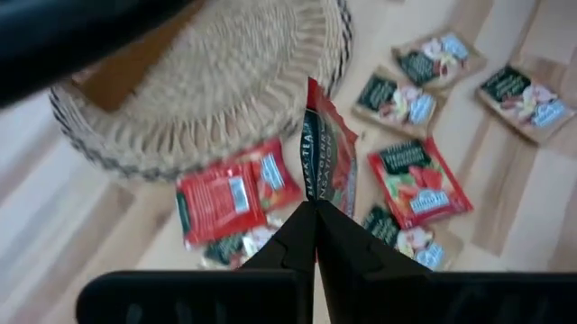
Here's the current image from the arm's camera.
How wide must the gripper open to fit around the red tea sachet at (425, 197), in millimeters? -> 63 millimeters.
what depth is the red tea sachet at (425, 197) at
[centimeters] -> 24.7 centimeters.
